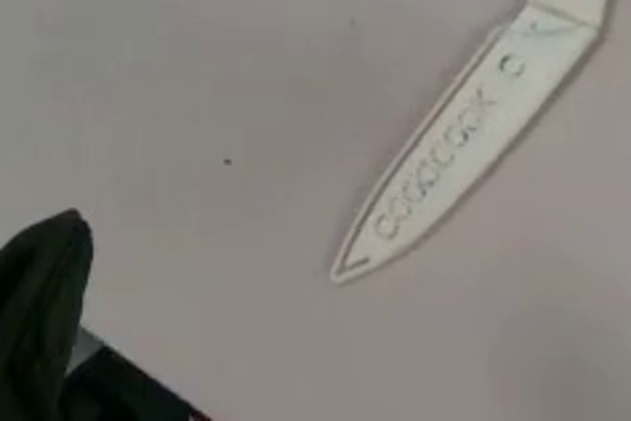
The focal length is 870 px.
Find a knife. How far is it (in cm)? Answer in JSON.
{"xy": [533, 49], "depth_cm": 25.9}
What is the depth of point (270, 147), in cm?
27.5
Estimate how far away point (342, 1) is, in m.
0.274
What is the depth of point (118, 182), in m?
0.285
